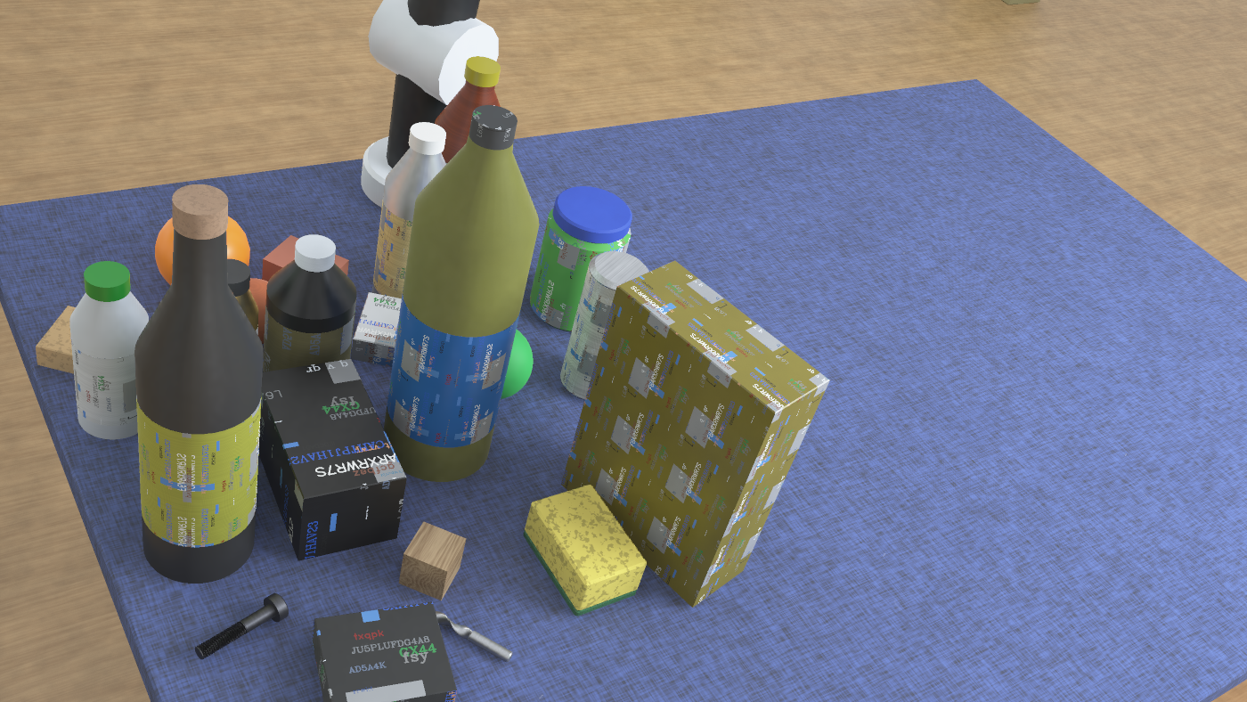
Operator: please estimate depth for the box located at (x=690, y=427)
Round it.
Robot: 34 inches
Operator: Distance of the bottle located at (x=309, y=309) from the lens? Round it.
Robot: 37 inches
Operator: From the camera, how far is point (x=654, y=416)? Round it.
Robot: 35 inches
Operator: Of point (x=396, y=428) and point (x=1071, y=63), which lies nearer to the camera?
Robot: Point (x=396, y=428)
